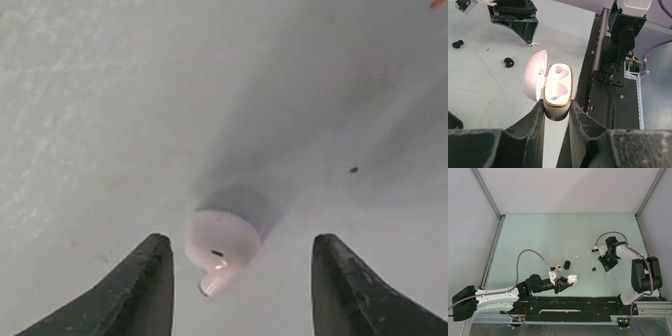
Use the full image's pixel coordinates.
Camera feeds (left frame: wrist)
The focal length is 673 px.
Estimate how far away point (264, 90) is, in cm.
14.0
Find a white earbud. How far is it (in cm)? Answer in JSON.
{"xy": [221, 243], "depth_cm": 16.1}
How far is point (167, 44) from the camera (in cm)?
13.4
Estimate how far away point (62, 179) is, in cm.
16.0
